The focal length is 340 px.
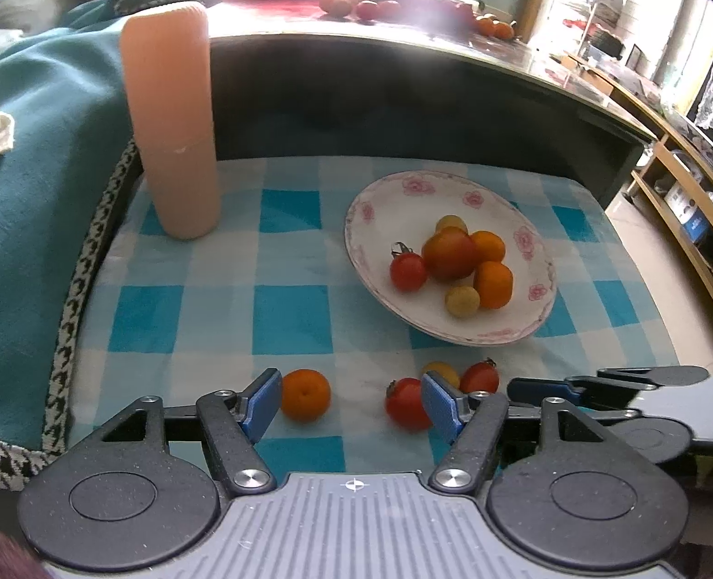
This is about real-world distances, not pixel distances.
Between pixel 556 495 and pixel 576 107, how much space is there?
415 millimetres

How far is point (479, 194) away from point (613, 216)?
107.6 cm

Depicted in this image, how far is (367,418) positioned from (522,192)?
32.6cm

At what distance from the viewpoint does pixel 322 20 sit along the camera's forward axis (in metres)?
0.281

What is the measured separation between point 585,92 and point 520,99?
0.137 m

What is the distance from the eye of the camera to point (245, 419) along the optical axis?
9.2cm

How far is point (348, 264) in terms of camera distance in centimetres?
27.7

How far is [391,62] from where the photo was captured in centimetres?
26.1

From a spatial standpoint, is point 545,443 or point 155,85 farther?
point 155,85

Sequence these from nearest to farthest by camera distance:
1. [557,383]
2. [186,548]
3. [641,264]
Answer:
[186,548] → [557,383] → [641,264]

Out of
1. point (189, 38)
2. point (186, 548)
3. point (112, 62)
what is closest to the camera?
point (186, 548)

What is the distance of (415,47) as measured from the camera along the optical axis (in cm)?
24.6

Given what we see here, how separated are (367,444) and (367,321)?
0.089 meters

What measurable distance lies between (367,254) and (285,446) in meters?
0.153

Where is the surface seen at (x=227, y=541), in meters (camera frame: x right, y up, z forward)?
(-0.021, -0.040, 0.040)

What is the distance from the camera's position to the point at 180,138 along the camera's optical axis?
18.9 centimetres

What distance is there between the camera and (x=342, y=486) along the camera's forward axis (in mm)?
56

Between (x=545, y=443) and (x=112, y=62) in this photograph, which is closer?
(x=545, y=443)

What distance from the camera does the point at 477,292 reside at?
24.2cm

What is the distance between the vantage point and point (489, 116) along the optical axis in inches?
12.56

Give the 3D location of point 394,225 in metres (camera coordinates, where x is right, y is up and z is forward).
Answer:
(0.034, 0.056, 0.297)

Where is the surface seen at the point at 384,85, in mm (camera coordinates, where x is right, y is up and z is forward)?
(27, 194, 283)

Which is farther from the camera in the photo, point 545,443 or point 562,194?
point 562,194
